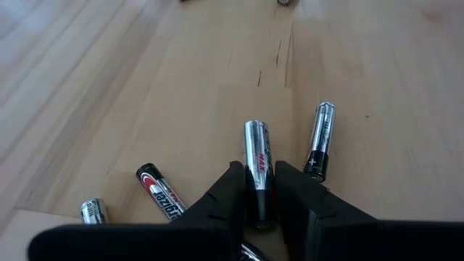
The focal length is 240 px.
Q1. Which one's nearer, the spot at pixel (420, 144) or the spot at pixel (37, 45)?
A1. The spot at pixel (420, 144)

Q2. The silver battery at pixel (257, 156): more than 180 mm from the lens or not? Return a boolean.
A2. False

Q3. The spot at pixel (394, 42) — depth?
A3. 157 mm

